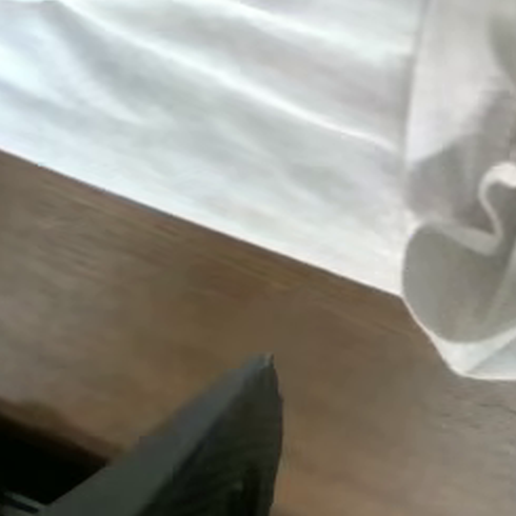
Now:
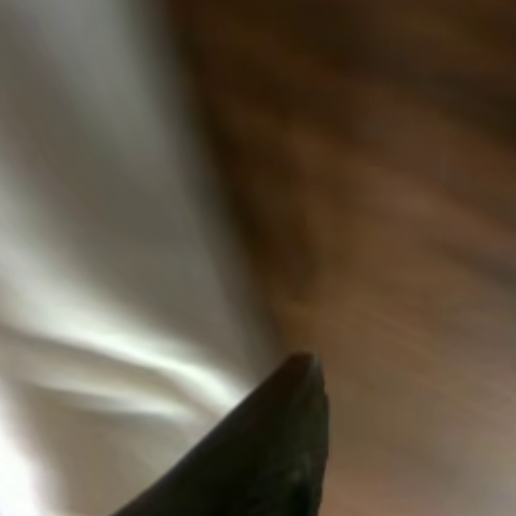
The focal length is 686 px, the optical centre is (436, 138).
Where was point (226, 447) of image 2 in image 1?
on the gripper
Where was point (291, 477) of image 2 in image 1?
on the gripper
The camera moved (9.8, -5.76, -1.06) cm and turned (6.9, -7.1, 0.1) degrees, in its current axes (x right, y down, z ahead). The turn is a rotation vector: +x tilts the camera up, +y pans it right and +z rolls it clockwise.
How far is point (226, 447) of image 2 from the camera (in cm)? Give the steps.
In image 1: it moves with the camera, so can't triangulate
Estimated depth ≈ 6.6 cm
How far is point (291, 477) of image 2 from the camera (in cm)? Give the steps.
In image 1: it moves with the camera, so can't triangulate
Estimated depth ≈ 7.5 cm
